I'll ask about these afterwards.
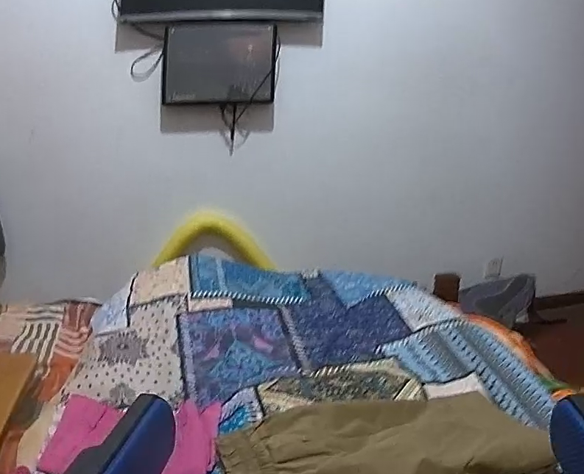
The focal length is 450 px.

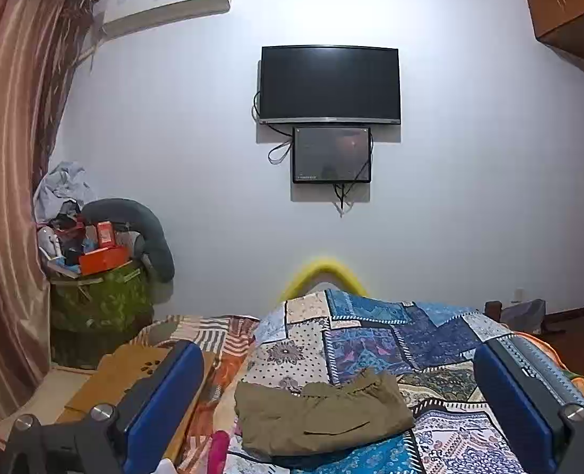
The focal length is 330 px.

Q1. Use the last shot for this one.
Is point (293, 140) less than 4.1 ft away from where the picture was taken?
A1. no

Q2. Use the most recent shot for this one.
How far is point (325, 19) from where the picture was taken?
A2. 5.1 ft

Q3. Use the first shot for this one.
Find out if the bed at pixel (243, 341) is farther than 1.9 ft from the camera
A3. yes

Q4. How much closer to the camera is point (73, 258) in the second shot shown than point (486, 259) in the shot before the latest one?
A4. 1.9 ft

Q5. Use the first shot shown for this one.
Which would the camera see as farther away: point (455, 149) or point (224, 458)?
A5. point (455, 149)

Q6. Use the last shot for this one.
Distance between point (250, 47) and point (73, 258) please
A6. 4.7 ft

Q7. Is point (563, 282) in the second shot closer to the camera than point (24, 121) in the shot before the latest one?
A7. no

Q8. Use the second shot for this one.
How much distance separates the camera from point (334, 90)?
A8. 5.1 ft

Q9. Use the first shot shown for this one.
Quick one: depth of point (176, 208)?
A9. 5.5 ft

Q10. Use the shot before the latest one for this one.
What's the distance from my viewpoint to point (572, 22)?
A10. 5.6 ft

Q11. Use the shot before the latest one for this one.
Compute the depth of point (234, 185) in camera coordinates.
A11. 5.5 ft

